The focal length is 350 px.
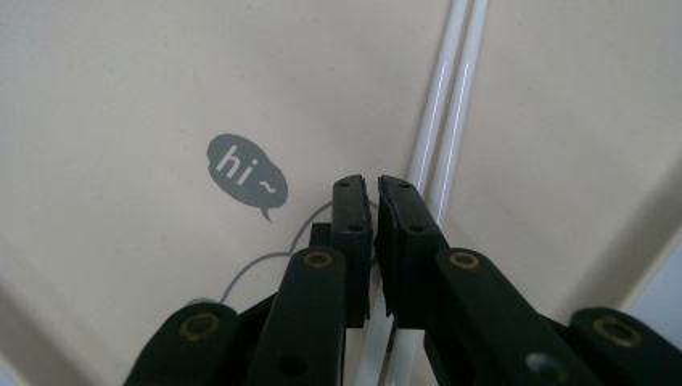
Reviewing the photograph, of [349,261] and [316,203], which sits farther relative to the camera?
[316,203]

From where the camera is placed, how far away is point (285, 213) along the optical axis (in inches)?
4.56

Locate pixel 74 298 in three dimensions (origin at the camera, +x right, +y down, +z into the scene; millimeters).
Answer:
(-85, 34, 111)

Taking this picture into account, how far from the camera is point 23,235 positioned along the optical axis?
114mm

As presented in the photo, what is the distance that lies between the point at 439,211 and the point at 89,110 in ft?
0.410

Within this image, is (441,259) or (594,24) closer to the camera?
(441,259)

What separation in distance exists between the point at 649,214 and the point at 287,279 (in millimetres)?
124

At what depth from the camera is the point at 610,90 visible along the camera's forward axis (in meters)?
0.124

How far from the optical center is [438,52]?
4.91 inches

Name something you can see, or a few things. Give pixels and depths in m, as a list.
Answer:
- beige tray (121,97): 0.121 m

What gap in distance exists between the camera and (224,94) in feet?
0.399

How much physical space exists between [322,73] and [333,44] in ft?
0.039

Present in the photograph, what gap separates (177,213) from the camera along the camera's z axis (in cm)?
11.6

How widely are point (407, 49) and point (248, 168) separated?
0.070 metres

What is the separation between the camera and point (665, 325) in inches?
4.54

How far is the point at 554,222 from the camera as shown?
4.58 inches

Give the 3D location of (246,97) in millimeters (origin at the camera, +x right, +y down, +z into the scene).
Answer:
(-32, -33, 121)
